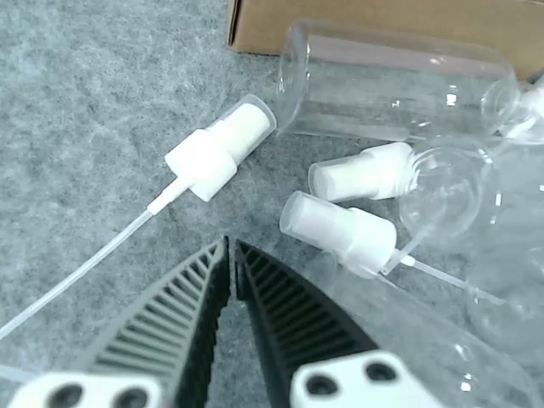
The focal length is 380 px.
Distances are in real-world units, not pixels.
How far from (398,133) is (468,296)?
0.080 meters

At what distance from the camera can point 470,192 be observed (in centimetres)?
18.5

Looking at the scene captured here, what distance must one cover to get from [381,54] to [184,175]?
9.4cm

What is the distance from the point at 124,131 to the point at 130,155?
12 millimetres

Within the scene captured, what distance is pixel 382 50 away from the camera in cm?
15.8

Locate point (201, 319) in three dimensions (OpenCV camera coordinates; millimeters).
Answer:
(-17, 28, 95)

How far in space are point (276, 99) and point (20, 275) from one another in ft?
0.418

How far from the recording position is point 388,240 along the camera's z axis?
0.149 m

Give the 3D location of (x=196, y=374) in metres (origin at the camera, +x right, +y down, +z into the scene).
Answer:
(-0.017, 0.038, 0.086)

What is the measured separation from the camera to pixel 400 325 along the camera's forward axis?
0.536ft

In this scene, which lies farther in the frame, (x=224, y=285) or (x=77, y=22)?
(x=77, y=22)

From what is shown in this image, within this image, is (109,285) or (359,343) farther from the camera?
(109,285)

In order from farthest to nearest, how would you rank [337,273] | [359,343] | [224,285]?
[337,273]
[224,285]
[359,343]

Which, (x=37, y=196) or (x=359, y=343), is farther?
(x=37, y=196)

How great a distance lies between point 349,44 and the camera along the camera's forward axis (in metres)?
0.155

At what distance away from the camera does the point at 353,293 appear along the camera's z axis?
163 mm

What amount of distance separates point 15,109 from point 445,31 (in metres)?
0.176

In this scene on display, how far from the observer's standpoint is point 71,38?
170 millimetres

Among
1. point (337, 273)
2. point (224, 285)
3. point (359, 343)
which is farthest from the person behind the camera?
point (337, 273)

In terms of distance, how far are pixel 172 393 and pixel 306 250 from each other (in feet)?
0.328

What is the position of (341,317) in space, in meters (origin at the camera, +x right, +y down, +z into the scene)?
(0.017, 0.027, 0.094)

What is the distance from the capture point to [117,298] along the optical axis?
0.146m

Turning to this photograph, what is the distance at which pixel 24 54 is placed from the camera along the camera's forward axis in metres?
0.164
